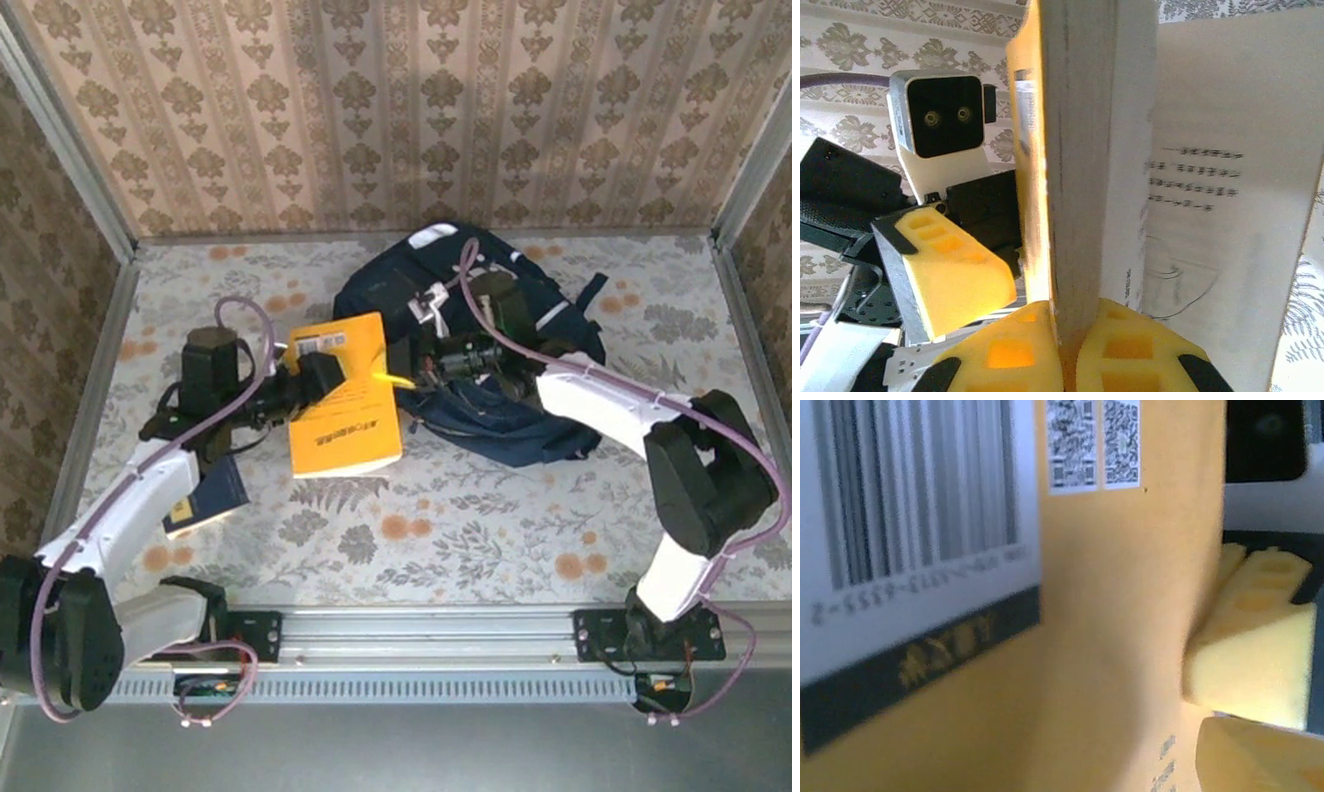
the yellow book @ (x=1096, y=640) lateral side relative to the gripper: right
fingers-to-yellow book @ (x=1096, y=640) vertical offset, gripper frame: 2.5 cm up
